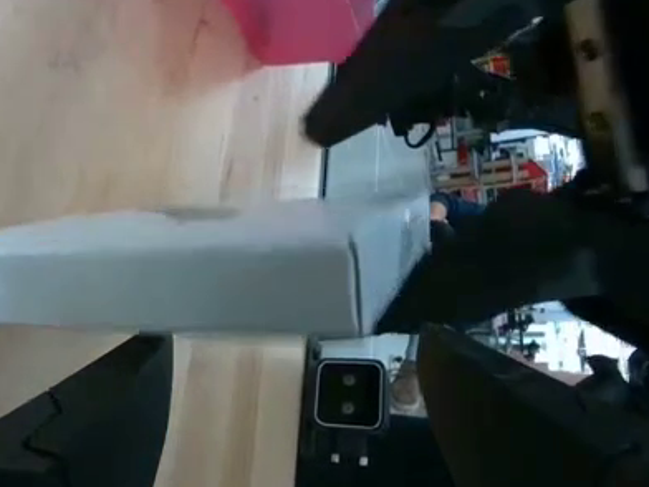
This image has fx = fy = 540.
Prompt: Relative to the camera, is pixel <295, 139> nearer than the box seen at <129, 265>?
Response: no

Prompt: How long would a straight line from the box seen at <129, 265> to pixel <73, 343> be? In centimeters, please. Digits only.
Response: 11.5

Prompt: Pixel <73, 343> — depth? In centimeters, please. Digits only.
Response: 17.5

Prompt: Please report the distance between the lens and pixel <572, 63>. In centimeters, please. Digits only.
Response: 14.9

